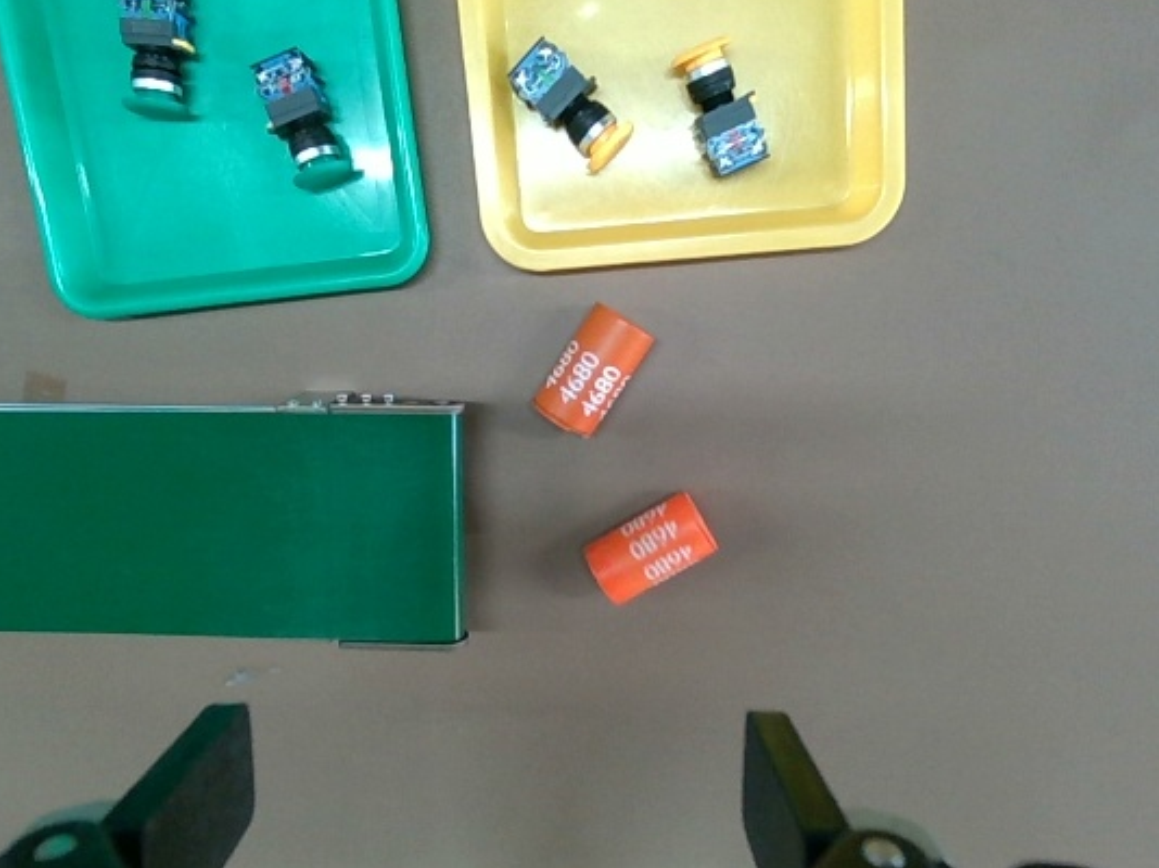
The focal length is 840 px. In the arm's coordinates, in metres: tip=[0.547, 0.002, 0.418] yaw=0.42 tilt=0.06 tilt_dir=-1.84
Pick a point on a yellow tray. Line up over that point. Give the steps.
Yellow tray: at (730, 218)
Going straight down, the gripper lands at: (561, 422)
Gap right in the image ≈ 0.111 m
Gap up in the image ≈ 0.129 m
Image right, in the arm's axes = (cos(yaw), sin(yaw)) = (cos(0.42), sin(0.42)) = (0.913, 0.408)
Image up, in the arm's axes = (-sin(yaw), cos(yaw)) = (-0.408, 0.913)
Move = gap right × image right + gap up × image up = 0.111 × (0.913, 0.408) + 0.129 × (-0.408, 0.913) = (0.049, 0.163) m
Goal = tip + move = (0.547, 0.002) + (0.049, 0.163) = (0.596, 0.165) m
Distance to move = √(0.049² + 0.163²) = 0.170 m
Lined up before moving (within 0.02 m)? 0.170 ≥ 0.02, so no
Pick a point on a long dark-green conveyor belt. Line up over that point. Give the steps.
Long dark-green conveyor belt: at (146, 521)
Going straight down, the gripper lands at: (561, 422)
Gap right in the image ≈ -0.262 m
Gap up in the image ≈ -0.057 m
Image right, in the arm's axes = (cos(yaw), sin(yaw)) = (cos(0.42), sin(0.42)) = (0.913, 0.408)
Image up, in the arm's axes = (-sin(yaw), cos(yaw)) = (-0.408, 0.913)
Move = gap right × image right + gap up × image up = -0.262 × (0.913, 0.408) + (-0.057) × (-0.408, 0.913) = (-0.216, -0.159) m
Goal = tip + move = (0.547, 0.002) + (-0.216, -0.159) = (0.331, -0.157) m
Distance to move = √((-0.216)² + (-0.159)²) = 0.268 m
Lined up before moving (within 0.02 m)? 0.268 ≥ 0.02, so no
